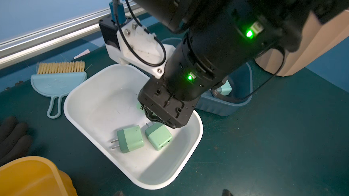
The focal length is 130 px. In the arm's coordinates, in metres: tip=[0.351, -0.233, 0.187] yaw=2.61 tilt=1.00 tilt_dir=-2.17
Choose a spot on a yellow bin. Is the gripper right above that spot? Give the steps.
Yellow bin: pixel (24, 183)
Spot straight below the gripper: (163, 194)
Error right in the picture ≈ -0.228 m
Error up in the picture ≈ 0.015 m
Picture right, in the arm's axes = (cos(yaw), sin(yaw)) = (cos(2.61), sin(2.61)) = (-0.862, 0.507)
Picture up, in the arm's axes = (-sin(yaw), cos(yaw)) = (-0.507, -0.862)
Move = error right × picture right + error up × picture up = -0.228 × (-0.862, 0.507) + 0.015 × (-0.507, -0.862) = (0.189, -0.129) m
Goal = tip + move = (0.351, -0.233) + (0.189, -0.129) = (0.540, -0.362) m
Distance to move = √(0.189² + (-0.129)²) = 0.229 m
Lined up (within 0.02 m)? 0.229 ≥ 0.02, so no
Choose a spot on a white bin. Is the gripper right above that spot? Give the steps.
White bin: pixel (99, 102)
Spot straight below the gripper: (163, 194)
Error right in the picture ≈ -0.150 m
Error up in the picture ≈ 0.170 m
Picture right, in the arm's axes = (cos(yaw), sin(yaw)) = (cos(2.61), sin(2.61)) = (-0.862, 0.507)
Picture up, in the arm's axes = (-sin(yaw), cos(yaw)) = (-0.507, -0.862)
Move = error right × picture right + error up × picture up = -0.150 × (-0.862, 0.507) + 0.170 × (-0.507, -0.862) = (0.043, -0.223) m
Goal = tip + move = (0.351, -0.233) + (0.043, -0.223) = (0.394, -0.456) m
Distance to move = √(0.043² + (-0.223)²) = 0.227 m
Lined up (within 0.02 m)? 0.227 ≥ 0.02, so no
